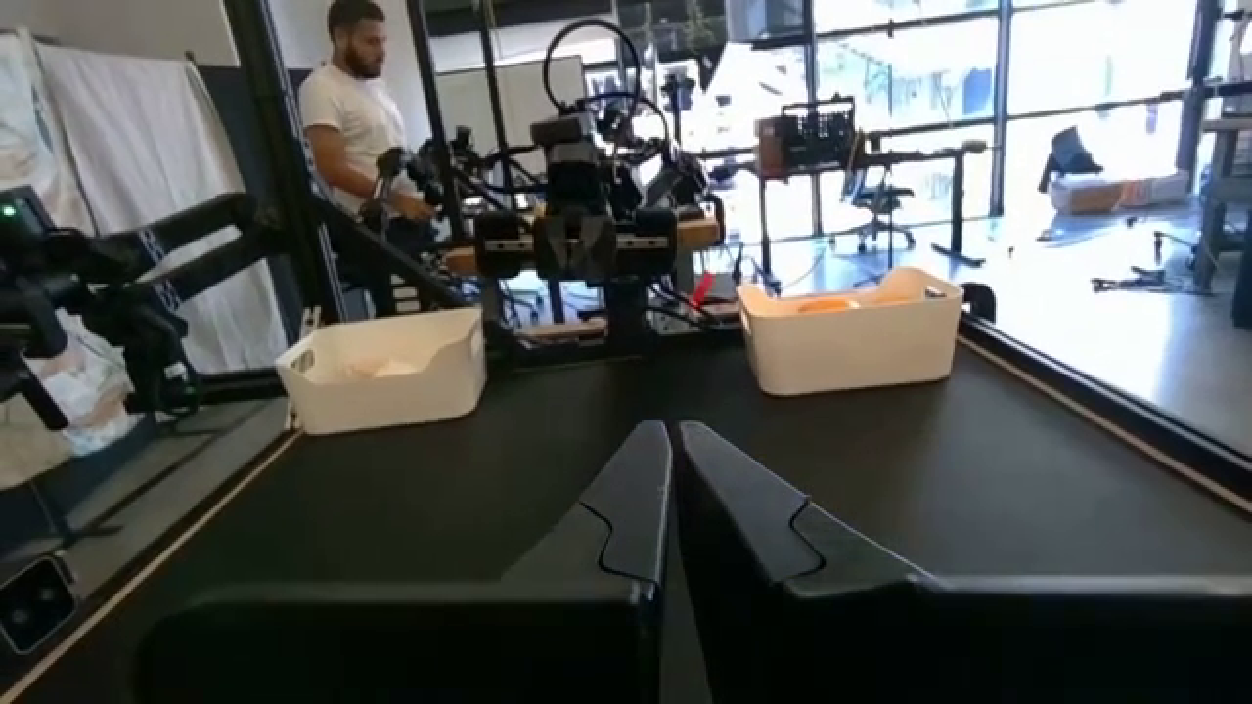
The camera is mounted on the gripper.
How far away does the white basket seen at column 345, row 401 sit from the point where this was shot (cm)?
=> 64.6 centimeters.
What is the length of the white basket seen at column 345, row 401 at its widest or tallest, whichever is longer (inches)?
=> Around 7.9 inches long.
